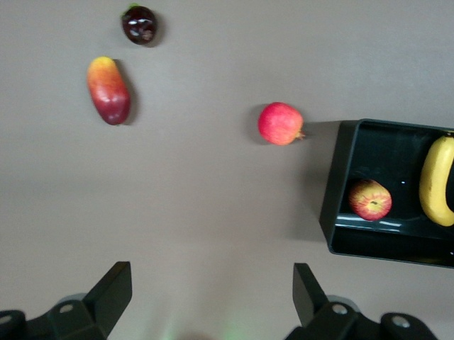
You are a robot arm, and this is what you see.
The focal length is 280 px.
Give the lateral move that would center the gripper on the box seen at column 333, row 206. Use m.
For the box seen at column 333, row 206: 0.198 m to the right.
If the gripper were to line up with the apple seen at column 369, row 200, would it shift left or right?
Right.
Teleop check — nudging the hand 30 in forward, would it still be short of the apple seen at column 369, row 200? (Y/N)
N
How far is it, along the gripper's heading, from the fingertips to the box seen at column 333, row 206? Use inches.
About 13.0 in along the axis.
